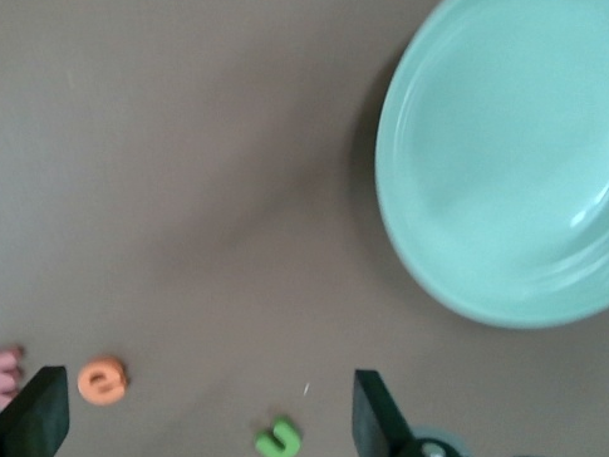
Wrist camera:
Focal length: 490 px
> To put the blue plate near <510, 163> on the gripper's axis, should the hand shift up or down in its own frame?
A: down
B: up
B
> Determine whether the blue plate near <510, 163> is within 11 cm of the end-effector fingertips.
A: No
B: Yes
A
